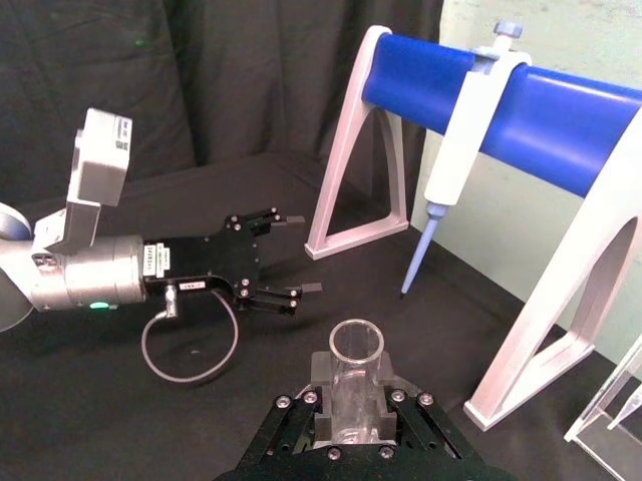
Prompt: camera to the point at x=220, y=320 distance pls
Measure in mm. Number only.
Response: 435

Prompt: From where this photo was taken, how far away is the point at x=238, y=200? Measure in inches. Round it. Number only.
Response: 26

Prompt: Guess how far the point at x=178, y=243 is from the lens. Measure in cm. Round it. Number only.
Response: 34

